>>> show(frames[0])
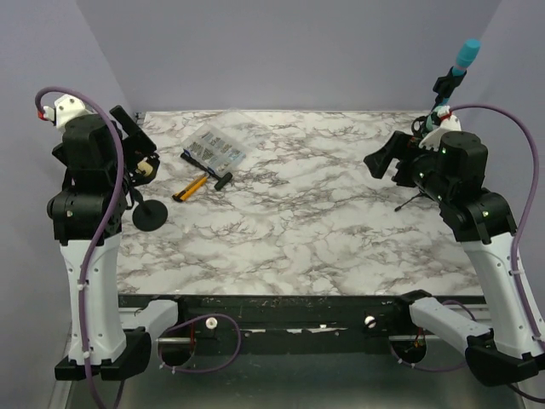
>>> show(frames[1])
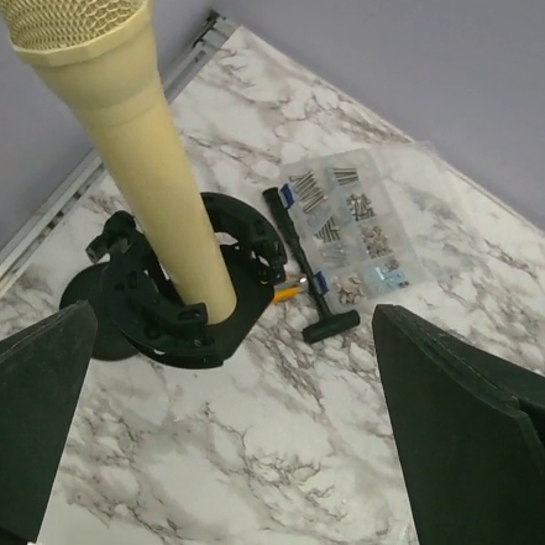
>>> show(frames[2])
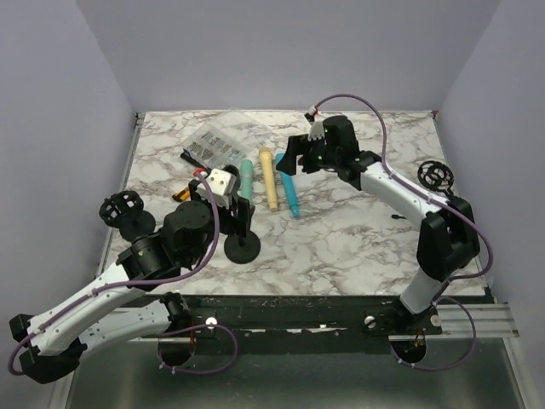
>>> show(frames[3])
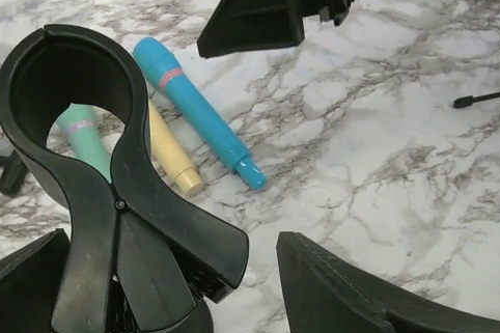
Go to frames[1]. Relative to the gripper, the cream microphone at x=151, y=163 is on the left.
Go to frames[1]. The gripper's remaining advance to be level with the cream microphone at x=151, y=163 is 0.07 m.
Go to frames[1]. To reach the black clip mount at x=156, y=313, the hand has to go left.
